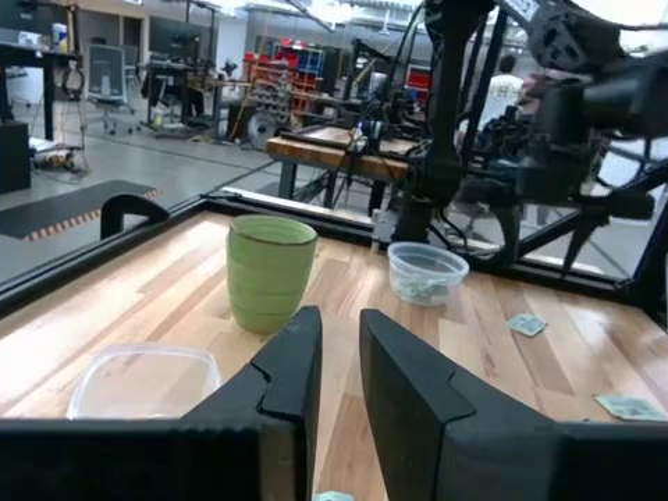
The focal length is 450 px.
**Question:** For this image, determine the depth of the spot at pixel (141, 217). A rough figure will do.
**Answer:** ~28 inches

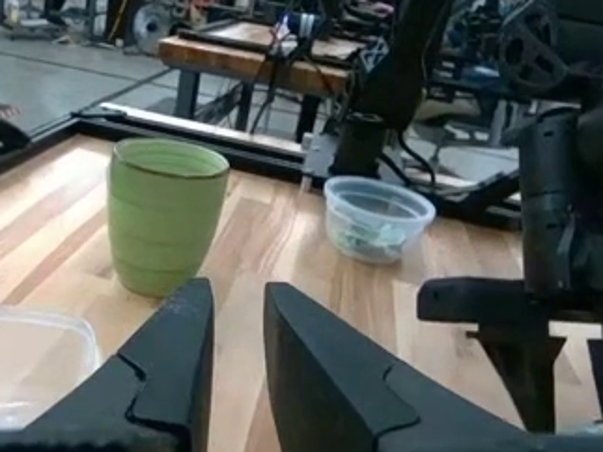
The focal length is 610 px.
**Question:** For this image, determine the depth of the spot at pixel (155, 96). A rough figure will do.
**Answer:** ~153 inches

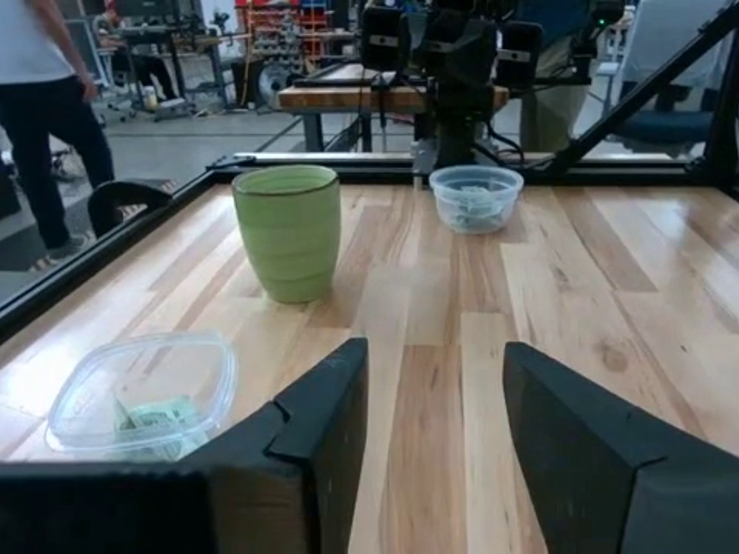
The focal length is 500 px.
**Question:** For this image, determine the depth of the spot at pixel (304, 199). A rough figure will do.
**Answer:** ~16 inches

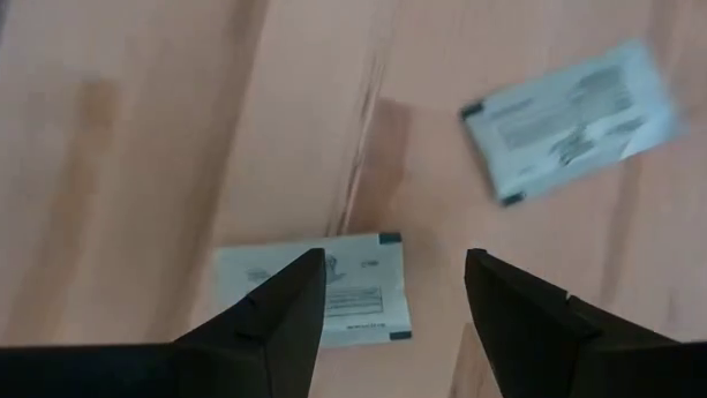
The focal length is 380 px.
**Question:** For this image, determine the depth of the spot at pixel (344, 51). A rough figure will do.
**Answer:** ~5 inches

